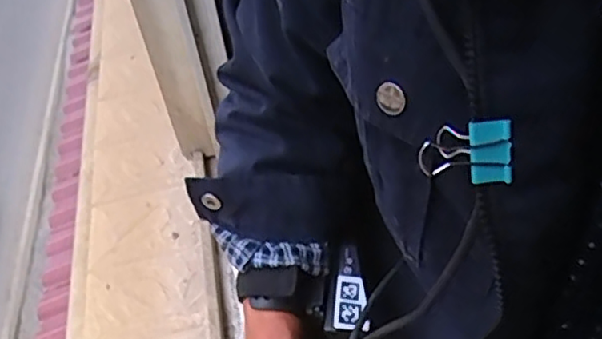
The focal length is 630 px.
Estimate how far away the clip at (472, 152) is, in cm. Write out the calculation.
Endpoints: (417, 152), (512, 152)
True span ≈ 3.9 cm
Apparent span = 512 − 417 = 95 px
Distance from the camera = focal length × true span / apparent span = 630 × 3.9 / 95 = 25.9 cm
